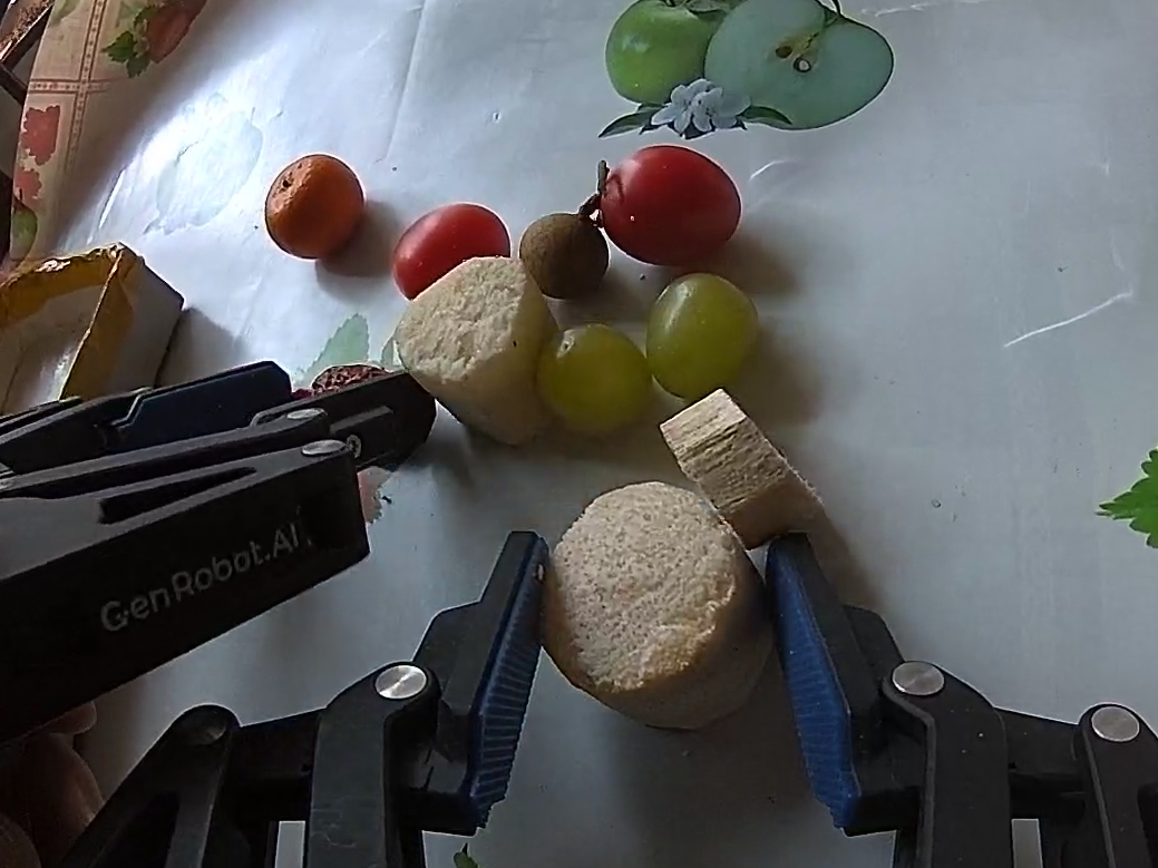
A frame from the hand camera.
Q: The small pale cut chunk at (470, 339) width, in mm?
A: 30
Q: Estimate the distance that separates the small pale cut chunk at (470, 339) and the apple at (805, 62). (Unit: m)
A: 0.131
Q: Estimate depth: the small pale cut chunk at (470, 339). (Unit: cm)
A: 13.9
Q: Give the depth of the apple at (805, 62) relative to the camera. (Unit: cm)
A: 19.0
